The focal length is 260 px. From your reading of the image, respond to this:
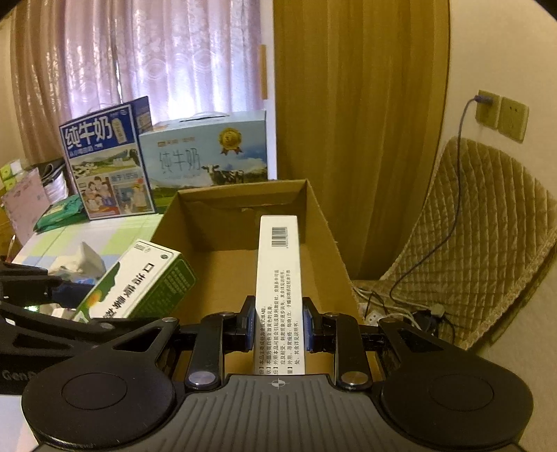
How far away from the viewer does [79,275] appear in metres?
0.38

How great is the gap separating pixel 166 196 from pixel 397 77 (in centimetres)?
65.9

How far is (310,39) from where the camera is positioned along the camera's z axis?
47.7 cm

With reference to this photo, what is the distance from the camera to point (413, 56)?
0.49 m

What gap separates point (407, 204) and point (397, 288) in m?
0.28

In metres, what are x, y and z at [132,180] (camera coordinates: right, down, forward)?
(-0.334, -0.140, 0.527)

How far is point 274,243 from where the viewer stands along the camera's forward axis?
0.514 feet

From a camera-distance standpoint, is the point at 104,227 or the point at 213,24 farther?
the point at 213,24

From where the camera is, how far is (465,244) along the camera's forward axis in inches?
20.23

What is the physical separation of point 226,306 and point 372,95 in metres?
0.60

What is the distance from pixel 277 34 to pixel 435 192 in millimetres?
578

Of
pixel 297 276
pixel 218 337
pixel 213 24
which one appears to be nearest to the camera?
pixel 218 337

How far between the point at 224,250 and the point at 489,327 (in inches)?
22.67

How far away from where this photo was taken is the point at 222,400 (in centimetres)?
5.0

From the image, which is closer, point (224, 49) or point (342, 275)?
point (342, 275)

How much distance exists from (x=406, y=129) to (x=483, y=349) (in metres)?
0.64

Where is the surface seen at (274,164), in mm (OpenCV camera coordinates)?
(-6, -200, 669)

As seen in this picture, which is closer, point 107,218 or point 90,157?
point 90,157

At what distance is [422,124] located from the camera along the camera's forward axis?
24.36 inches

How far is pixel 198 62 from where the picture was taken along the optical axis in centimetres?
110.4

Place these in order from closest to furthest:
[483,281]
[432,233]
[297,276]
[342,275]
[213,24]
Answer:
1. [297,276]
2. [342,275]
3. [483,281]
4. [432,233]
5. [213,24]

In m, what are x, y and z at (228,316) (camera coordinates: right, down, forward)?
(-0.019, 0.030, 0.100)

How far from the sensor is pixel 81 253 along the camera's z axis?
380 mm
